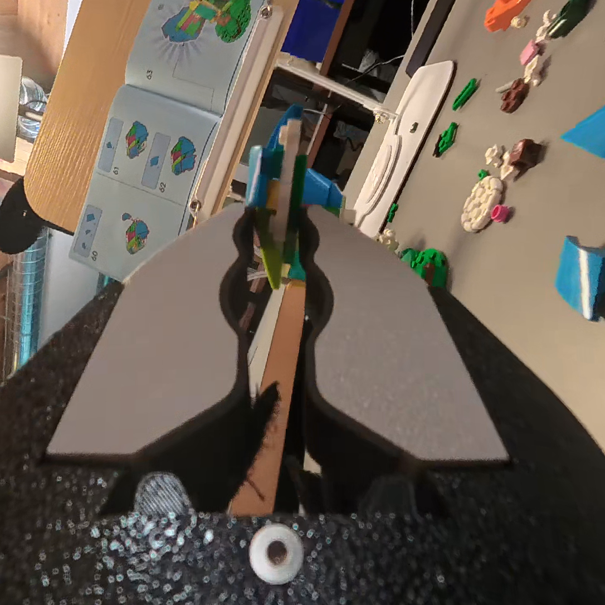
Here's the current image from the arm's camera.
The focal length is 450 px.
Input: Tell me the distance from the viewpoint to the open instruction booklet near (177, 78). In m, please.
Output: ~0.411 m.
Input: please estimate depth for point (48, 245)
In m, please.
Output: ~4.008 m.
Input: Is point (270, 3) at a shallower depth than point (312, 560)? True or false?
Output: False.
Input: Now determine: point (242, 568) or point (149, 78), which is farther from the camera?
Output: Point (149, 78).
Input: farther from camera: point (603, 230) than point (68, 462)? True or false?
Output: True.
